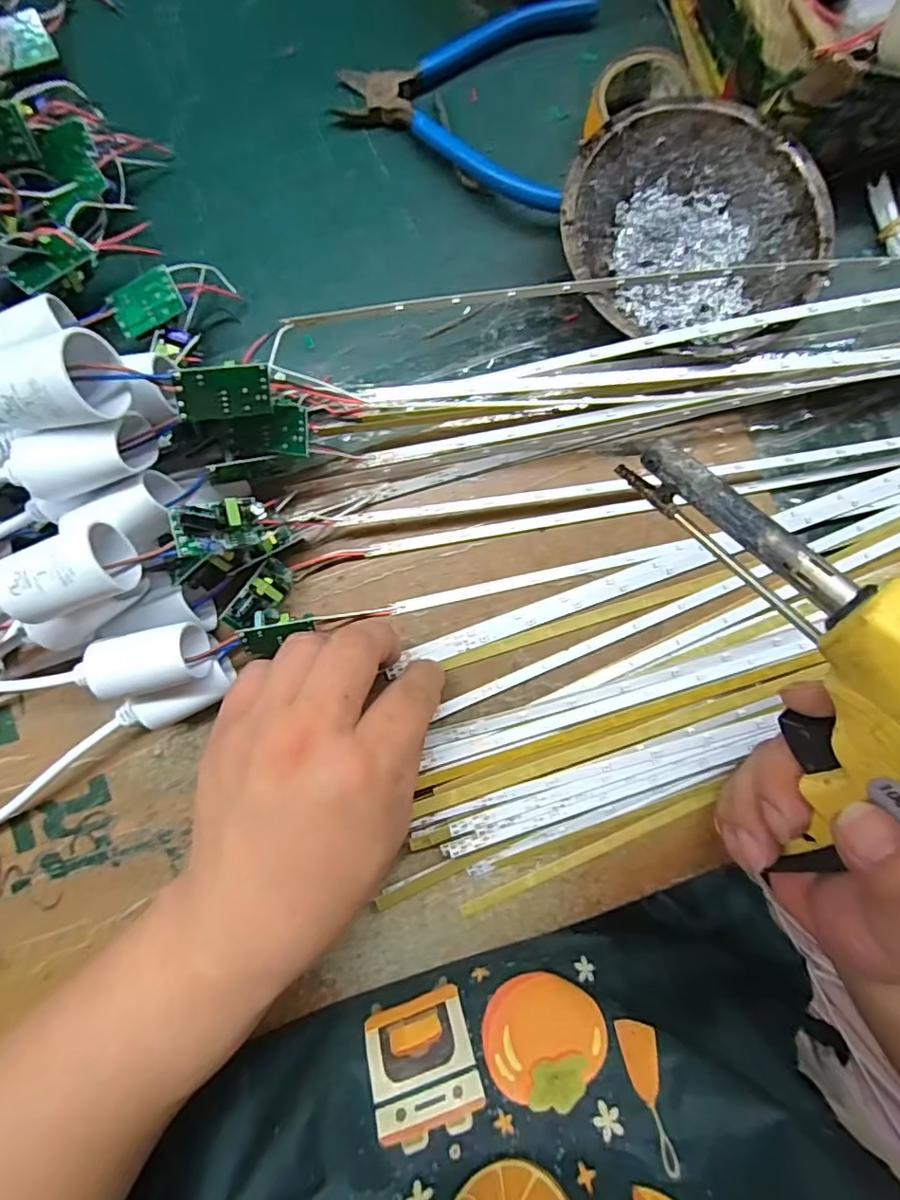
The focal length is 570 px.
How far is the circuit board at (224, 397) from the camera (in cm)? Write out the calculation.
Endpoints: (178, 396), (270, 388)
Real size ≈ 3.6 cm
Size in the image = √((270 − 178)² + (396 − 388)²) = 92 px
Depth = focal length × real size ÷ size in the image = 570 × 3.6 ÷ 92 = 22.3 cm
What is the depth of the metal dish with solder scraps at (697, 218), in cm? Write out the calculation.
Endpoints: (558, 224), (835, 224)
Real size ≈ 13.8 cm
Size in the image = 835 − 558 = 277 px
Depth = focal length × real size ÷ size in the image = 570 × 13.8 ÷ 277 = 28.4 cm
